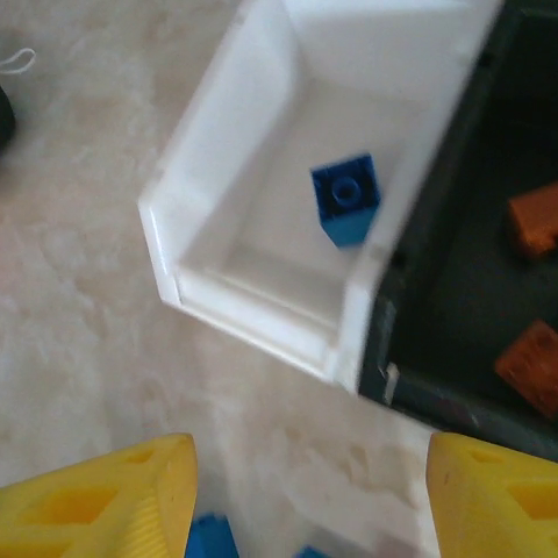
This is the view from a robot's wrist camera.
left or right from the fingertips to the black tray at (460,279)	Right.
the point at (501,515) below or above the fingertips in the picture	Below.
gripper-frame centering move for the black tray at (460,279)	0.079 metres to the right; 0.030 metres down.
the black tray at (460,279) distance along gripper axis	0.147 metres.
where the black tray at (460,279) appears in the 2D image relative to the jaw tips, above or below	Above.
